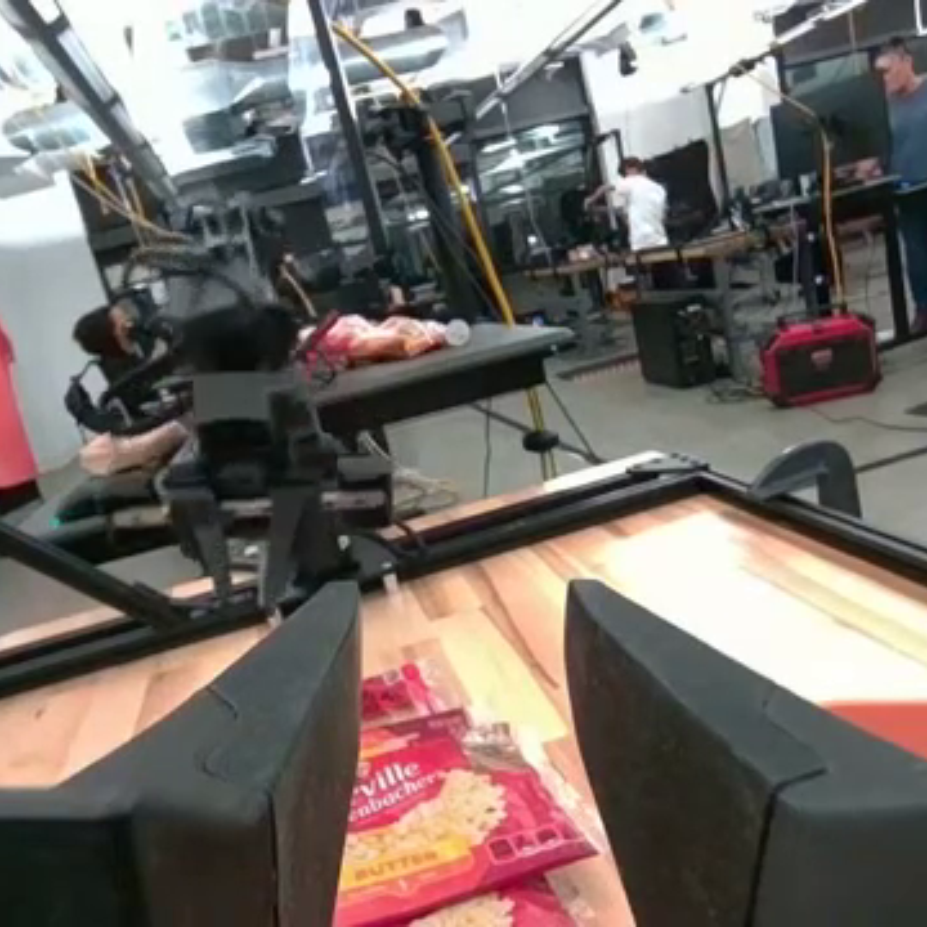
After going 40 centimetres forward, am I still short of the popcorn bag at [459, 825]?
No
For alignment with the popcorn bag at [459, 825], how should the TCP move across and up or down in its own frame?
1.6 centimetres right; 22.7 centimetres down
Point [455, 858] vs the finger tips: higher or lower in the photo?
Lower
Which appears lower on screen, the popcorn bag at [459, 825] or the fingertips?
The popcorn bag at [459, 825]
